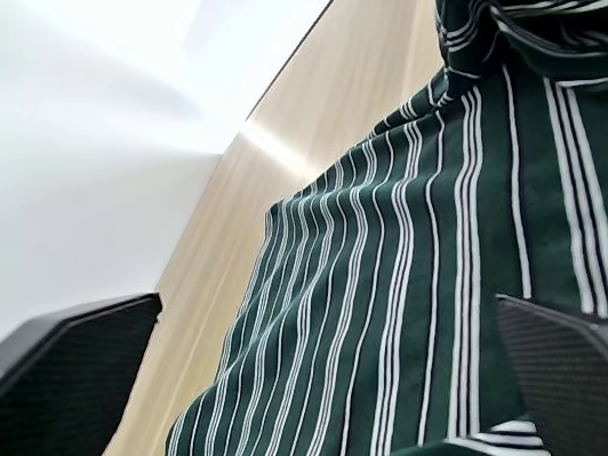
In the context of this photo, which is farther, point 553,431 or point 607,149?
point 607,149

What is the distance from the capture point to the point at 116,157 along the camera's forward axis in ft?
2.490

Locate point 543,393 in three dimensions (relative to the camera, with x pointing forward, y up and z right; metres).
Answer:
(0.064, -0.033, 0.048)

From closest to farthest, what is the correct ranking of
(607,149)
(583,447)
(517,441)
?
(583,447)
(517,441)
(607,149)

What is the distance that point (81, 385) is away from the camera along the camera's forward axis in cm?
6.4

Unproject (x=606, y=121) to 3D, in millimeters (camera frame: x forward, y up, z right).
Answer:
(113, 35, 99)

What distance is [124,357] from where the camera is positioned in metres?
0.076

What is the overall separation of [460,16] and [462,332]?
0.146 meters

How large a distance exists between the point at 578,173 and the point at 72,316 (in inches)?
5.70

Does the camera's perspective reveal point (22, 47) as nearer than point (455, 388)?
No

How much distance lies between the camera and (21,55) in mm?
705

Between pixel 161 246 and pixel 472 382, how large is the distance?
0.757 m

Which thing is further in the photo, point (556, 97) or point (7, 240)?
point (7, 240)

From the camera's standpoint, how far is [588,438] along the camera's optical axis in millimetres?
52

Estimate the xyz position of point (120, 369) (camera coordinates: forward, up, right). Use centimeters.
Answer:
(7.5, -3.1, -4.0)

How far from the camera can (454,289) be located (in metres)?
0.125

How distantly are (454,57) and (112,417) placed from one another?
202 mm

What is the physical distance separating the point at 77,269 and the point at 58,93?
0.347 meters

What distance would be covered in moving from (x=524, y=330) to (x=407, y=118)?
0.175 meters

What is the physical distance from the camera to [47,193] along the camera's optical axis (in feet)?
2.219

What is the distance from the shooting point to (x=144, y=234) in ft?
2.472

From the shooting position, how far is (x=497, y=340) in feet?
0.336

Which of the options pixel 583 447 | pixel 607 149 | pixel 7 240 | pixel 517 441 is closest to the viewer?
pixel 583 447
